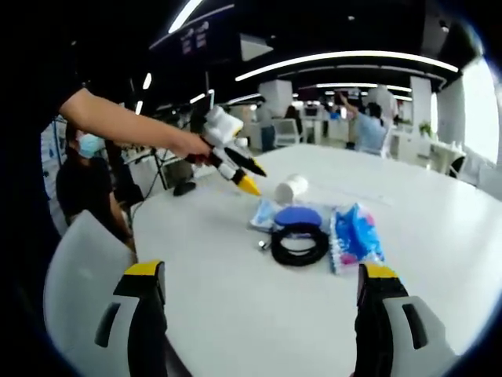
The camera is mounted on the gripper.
What's the white roll at (295, 184)'s width? Round it.
about 5 cm
longest dimension the white roll at (295, 184)
Round it.
about 10 cm
I want to know how far the white roll at (295, 184) is from the camera. Round it.
about 41 cm
